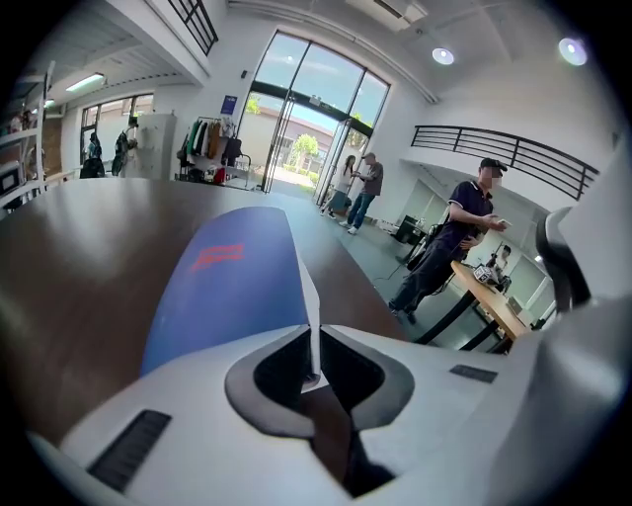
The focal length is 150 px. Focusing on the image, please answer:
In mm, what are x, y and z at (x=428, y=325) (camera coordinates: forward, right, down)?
(1418, 1365, 868)

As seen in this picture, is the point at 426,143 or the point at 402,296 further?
the point at 426,143

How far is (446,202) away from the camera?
5.139 meters

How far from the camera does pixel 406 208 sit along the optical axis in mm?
4810

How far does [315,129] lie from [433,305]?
458.7 centimetres

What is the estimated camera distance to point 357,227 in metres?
2.980

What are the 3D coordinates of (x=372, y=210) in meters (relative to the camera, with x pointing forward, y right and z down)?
(4.560, 1.919, -1.378)

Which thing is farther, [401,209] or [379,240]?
[401,209]

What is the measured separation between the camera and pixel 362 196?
9.025ft

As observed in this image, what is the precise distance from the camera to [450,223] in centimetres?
88.0

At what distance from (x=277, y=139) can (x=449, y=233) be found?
3.914 meters

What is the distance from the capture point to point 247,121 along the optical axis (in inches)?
102.78

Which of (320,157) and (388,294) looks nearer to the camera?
(388,294)

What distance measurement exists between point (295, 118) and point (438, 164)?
3760 millimetres

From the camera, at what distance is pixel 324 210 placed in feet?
11.271

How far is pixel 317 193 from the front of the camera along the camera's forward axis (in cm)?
397.9

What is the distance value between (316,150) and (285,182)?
47.75 inches
